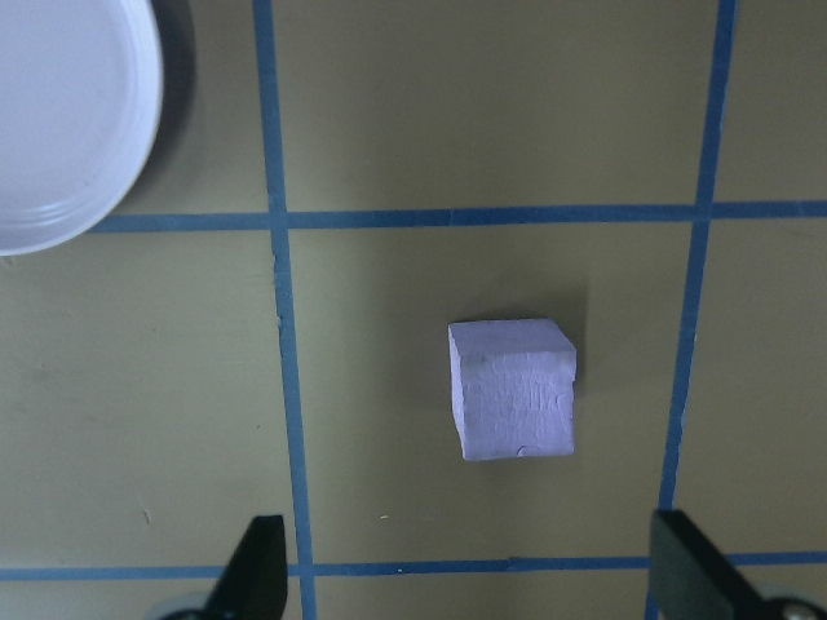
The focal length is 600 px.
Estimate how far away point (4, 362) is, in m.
0.36
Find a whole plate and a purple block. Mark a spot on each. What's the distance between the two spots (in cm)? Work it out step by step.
Whole plate: at (82, 70), depth ≈ 31.2 cm
Purple block: at (512, 367), depth ≈ 30.1 cm
Gap across the image ≈ 27.2 cm
Depth gap = 31.2 − 30.1 = 1.1 cm
Straight-line distance = √(gap across the image² + depth gap²) = √(27.2² + 1.1²) = 27.2 cm
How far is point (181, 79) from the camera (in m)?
0.32
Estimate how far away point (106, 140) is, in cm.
32.0
